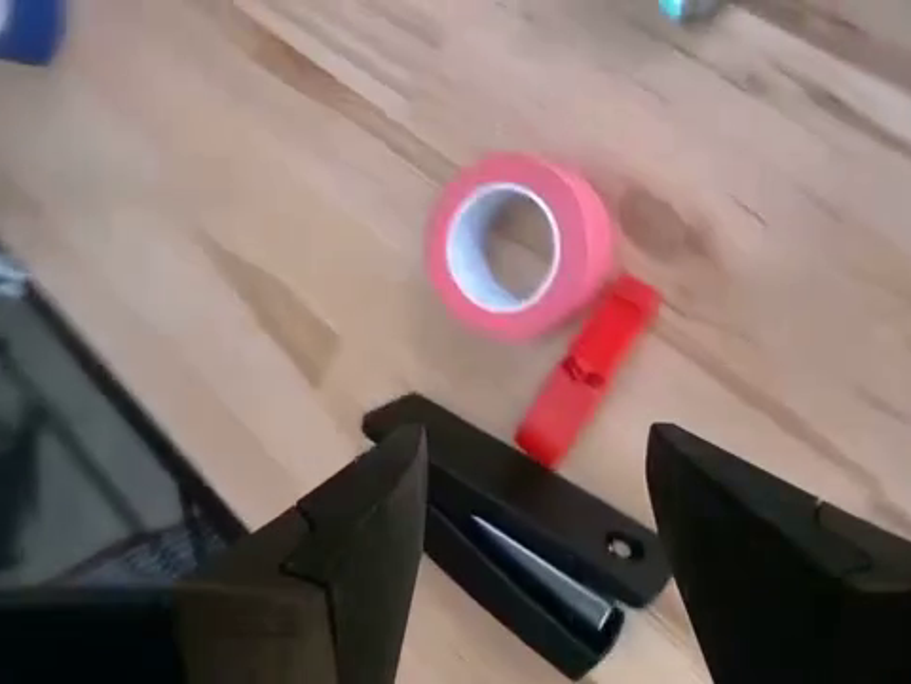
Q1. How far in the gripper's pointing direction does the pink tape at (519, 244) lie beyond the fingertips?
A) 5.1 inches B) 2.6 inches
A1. A

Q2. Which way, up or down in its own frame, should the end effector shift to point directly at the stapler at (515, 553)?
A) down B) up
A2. A

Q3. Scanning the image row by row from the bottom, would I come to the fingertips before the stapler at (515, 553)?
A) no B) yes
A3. A

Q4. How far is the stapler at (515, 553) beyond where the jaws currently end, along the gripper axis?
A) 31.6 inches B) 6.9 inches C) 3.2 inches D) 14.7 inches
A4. C

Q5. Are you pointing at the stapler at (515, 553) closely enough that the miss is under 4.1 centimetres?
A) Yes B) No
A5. B

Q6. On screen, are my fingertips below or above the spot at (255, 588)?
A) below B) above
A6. B

